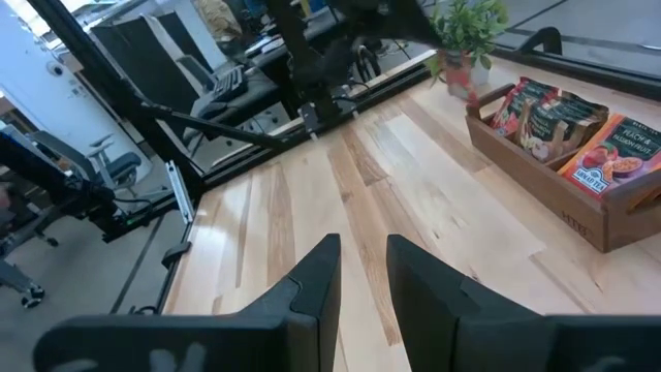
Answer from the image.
(1) The wooden box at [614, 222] sits on which side of the fingers, left or right?
Solution: right
(2) Given the gripper's current pointing direction, how far ahead of the fingertips is the wooden box in m?
Solution: 0.151 m
